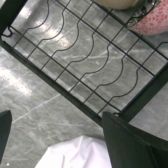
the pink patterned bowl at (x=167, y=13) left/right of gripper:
Right.
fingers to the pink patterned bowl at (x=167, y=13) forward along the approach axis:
13 cm.
